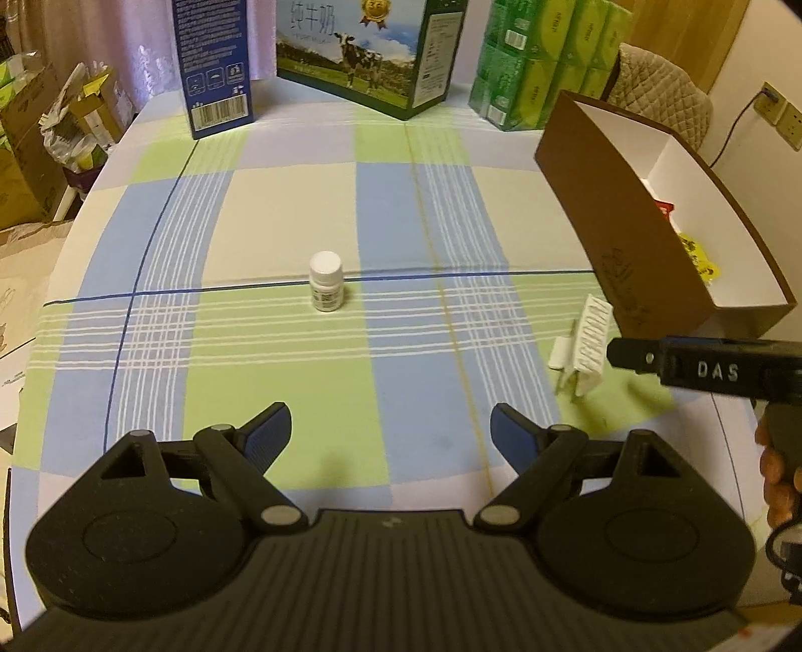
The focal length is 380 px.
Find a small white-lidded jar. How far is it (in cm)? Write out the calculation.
Location: (327, 284)
Opposite edges: (310, 281), (343, 281)
Apparent size = 343 - 310 = 33 px
Actual size ≈ 2.6 cm
Depth = focal length * actual size / apparent size = 380 * 2.6 / 33 = 29.9 cm
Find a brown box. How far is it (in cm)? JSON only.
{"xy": [600, 155], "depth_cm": 33.6}
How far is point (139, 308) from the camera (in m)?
0.286
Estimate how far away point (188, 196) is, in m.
0.363
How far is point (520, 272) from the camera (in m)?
0.360
